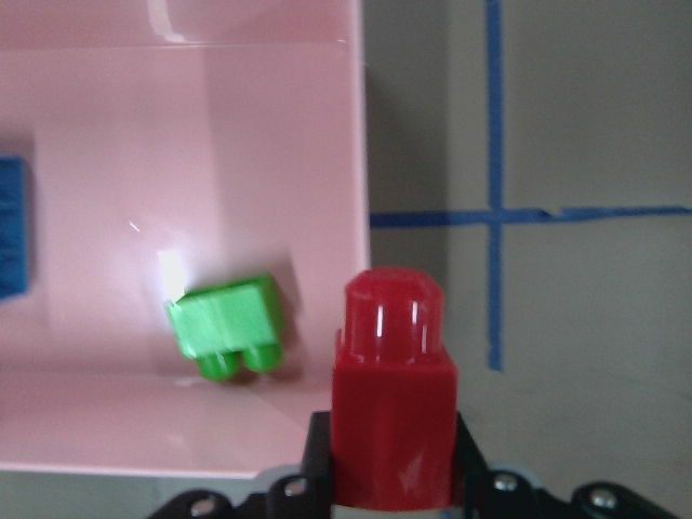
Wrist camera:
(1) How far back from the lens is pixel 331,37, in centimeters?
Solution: 31.0 cm
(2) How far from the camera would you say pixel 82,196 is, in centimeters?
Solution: 34.2 cm
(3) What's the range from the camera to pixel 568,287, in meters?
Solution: 0.331 m
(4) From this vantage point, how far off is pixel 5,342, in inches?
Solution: 14.5 in
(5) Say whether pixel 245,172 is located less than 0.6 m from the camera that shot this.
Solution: yep
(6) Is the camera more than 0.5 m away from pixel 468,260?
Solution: nope
